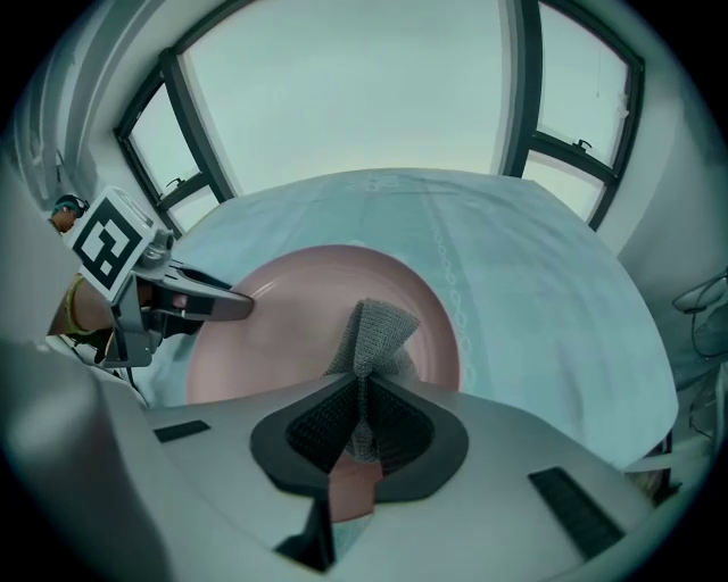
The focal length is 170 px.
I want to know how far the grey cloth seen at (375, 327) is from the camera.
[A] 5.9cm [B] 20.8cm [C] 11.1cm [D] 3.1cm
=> [C]
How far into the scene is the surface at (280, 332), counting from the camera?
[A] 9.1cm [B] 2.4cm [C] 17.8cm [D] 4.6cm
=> [C]
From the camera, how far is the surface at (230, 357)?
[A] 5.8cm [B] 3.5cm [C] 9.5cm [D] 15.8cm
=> [D]
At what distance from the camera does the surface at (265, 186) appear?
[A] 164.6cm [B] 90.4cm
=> [B]
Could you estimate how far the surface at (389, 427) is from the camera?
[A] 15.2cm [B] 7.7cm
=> [B]
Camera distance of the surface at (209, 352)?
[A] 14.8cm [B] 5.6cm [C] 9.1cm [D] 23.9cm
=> [A]
